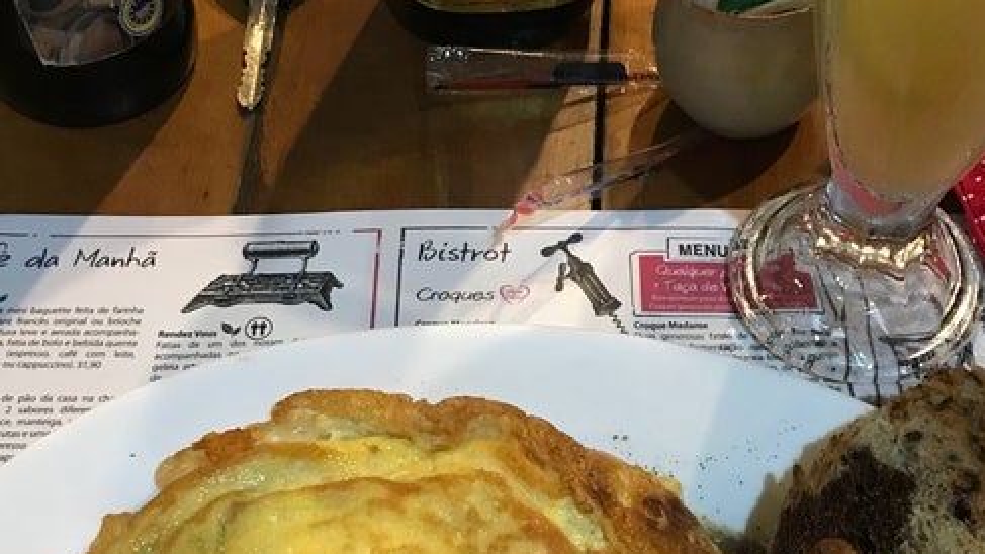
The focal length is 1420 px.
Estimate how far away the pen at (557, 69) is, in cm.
43.9
